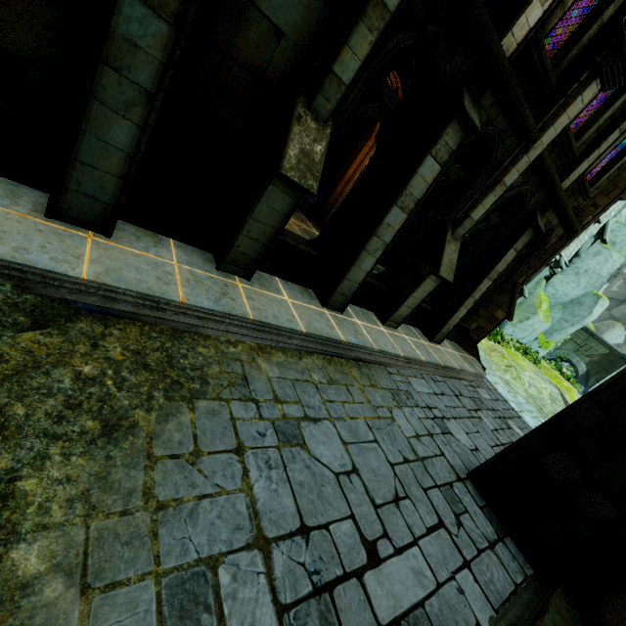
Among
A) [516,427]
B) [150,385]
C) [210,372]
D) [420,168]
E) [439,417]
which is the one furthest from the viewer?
[516,427]

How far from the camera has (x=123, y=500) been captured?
249cm

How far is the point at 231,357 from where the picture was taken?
4488 mm

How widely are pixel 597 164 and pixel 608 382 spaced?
7.81 meters

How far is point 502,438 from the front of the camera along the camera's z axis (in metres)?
8.55

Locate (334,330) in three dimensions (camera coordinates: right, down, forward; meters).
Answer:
(0.44, 0.36, 6.56)

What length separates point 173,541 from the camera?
247 cm

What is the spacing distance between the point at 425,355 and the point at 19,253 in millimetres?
8779

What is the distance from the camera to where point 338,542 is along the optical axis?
10.9 ft

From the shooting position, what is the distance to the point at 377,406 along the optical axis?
5891mm

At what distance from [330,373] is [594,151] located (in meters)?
9.34

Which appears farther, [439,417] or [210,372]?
[439,417]

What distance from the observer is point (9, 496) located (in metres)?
2.12

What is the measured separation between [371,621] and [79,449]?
3040 millimetres

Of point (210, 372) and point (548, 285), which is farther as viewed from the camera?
point (548, 285)

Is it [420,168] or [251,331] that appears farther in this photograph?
[420,168]

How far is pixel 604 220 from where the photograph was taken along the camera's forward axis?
19.1 metres

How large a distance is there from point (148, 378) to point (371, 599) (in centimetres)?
319

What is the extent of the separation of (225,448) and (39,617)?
66.8 inches

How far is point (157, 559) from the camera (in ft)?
7.64

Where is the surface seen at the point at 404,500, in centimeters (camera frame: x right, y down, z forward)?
(129, 264, 442)

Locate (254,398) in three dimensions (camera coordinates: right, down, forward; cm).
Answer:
(-77, 114, 416)

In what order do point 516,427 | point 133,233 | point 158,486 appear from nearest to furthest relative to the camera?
1. point 158,486
2. point 133,233
3. point 516,427
